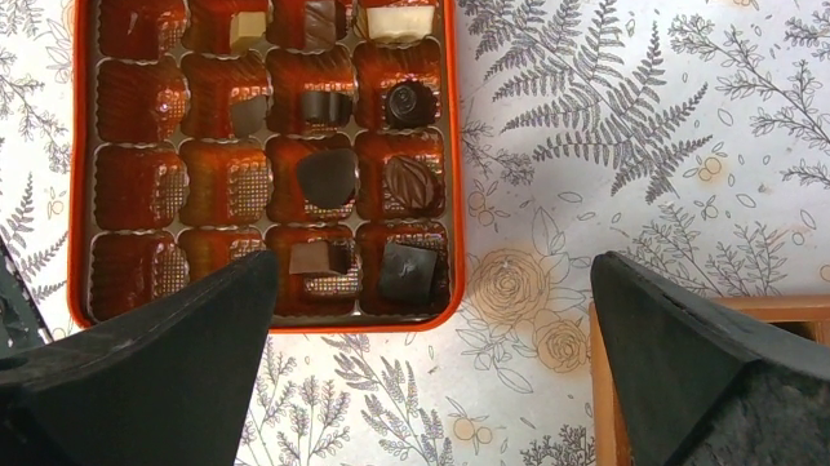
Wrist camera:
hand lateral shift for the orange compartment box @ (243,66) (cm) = left: 10.0
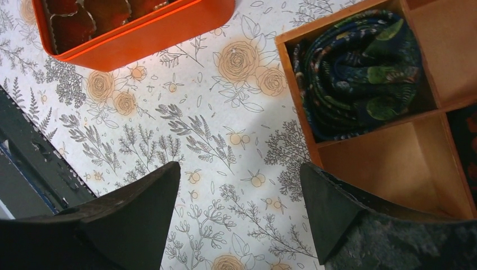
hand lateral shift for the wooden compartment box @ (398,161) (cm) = right: 13.7
